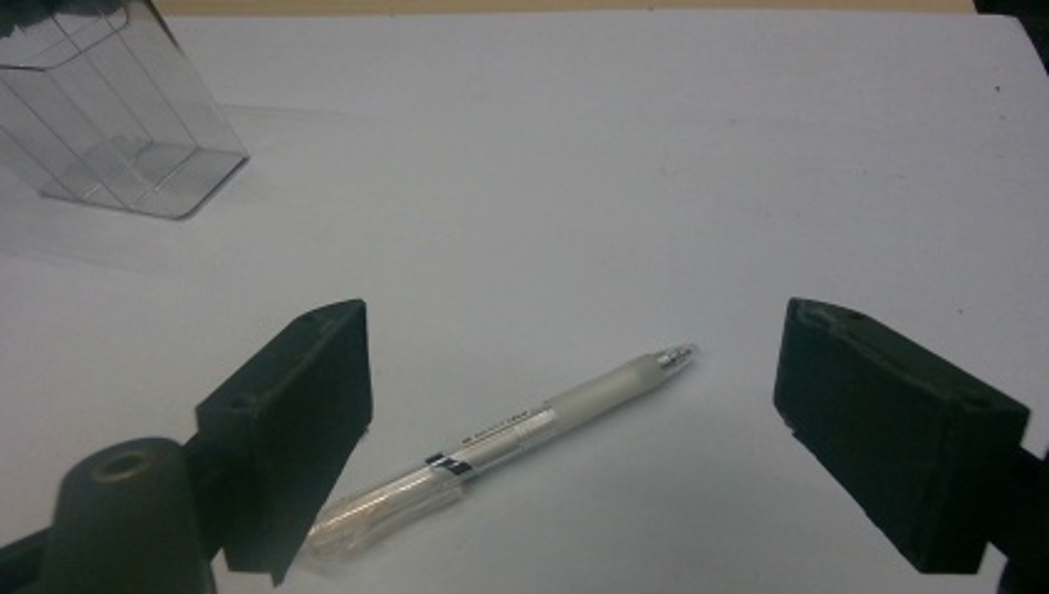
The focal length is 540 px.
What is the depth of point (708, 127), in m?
0.265
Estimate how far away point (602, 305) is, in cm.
20.5
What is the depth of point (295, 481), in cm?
7.1
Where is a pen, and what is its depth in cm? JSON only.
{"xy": [364, 516], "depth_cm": 16.0}
